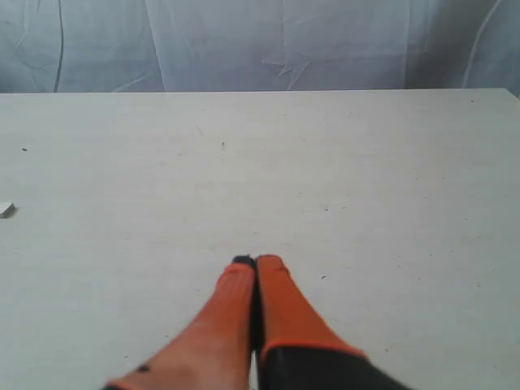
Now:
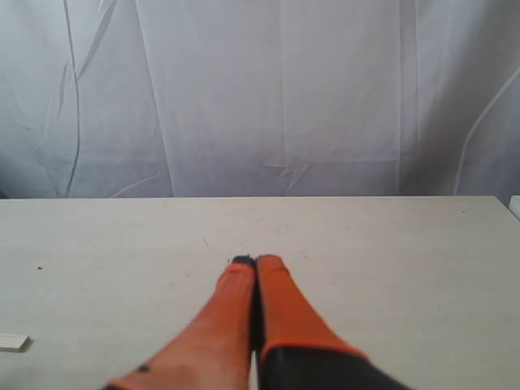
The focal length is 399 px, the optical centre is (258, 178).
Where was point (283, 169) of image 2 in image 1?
[282, 67]
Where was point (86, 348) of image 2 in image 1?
[74, 214]
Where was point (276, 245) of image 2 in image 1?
[273, 131]
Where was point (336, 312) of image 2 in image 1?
[335, 184]
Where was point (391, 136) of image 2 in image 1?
[399, 26]
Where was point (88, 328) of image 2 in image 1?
[76, 198]
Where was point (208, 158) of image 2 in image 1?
[201, 55]
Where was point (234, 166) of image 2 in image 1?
[229, 64]
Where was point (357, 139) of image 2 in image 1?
[362, 30]
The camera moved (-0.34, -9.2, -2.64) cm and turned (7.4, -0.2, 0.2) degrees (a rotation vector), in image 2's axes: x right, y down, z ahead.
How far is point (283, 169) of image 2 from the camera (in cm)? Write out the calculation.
In image 1: (282, 67)
Lens distortion: small
Without the rotation = (282, 67) rotated by (-7.4, 0.2, -0.2) degrees = (282, 121)
Disparity in y = 121 - 169 = -48 px
Pixels from centre = 121 - 178 = -57 px
Depth = (focal length * move down - pixels from centre * move ahead) / disparity = (399 * (-9.2) - (-57) * (-2.64)) / (-48) = (-3670.8 - 150.48) / (-48) = -3821.28 / (-48) = 79.6 cm
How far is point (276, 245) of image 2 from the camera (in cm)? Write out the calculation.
In image 1: (273, 131)
Lens distortion: small
Without the rotation = (273, 131) rotated by (-7.4, 0.2, -0.2) degrees = (274, 183)
Disparity in y = 183 - 245 = -62 px
Pixels from centre = 183 - 178 = 5 px
Depth = (focal length * move down - pixels from centre * move ahead) / disparity = (399 * (-9.2) - 5 * (-2.64)) / (-62) = (-3670.8 - (-13.2)) / (-62) = -3657.6 / (-62) = 59.0 cm
